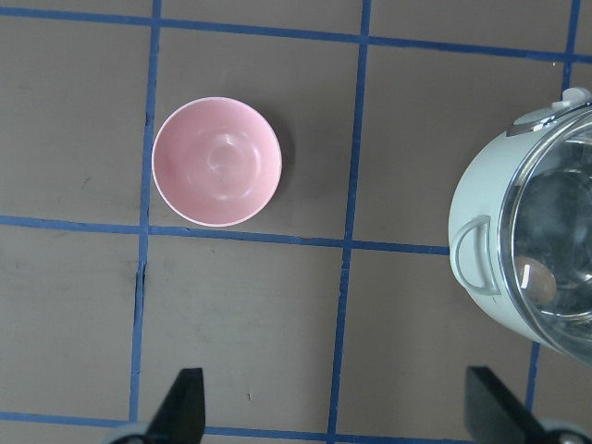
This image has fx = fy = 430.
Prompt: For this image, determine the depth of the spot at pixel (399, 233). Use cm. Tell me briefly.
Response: The spot at pixel (399, 233) sits 50.8 cm from the camera.

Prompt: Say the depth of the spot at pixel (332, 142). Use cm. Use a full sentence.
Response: The spot at pixel (332, 142) appears at a camera distance of 50.0 cm.

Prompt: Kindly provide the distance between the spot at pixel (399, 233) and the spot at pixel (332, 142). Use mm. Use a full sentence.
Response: The spot at pixel (332, 142) lies at a distance from the spot at pixel (399, 233) of about 133 mm.

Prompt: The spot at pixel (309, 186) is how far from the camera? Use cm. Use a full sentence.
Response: The distance between the lens and the spot at pixel (309, 186) is 50.3 cm.

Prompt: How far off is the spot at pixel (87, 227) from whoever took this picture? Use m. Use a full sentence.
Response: The range from the camera to the spot at pixel (87, 227) is 0.500 m.

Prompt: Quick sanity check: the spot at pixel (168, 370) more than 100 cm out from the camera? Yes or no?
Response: No

